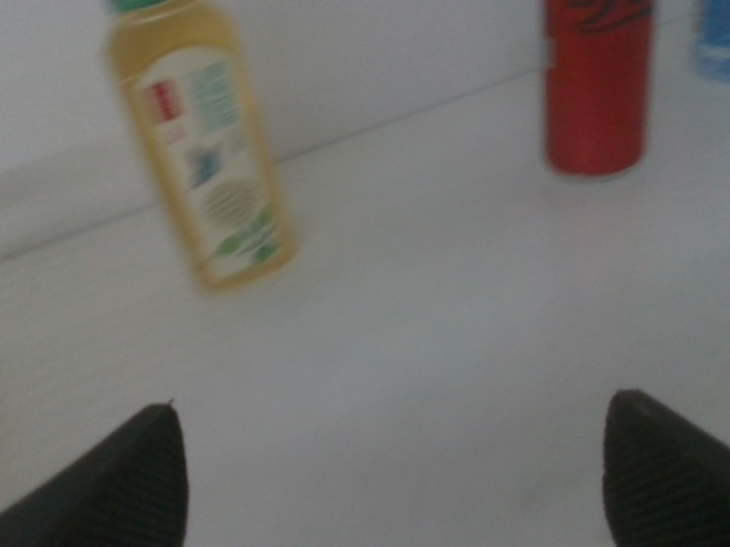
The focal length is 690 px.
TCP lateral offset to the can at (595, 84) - 10.9 cm to the right.
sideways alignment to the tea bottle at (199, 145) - 8.7 cm to the left.
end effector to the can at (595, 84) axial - 25.7 cm.
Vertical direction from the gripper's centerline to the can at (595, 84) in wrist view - Up.
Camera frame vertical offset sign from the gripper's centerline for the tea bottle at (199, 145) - Up.
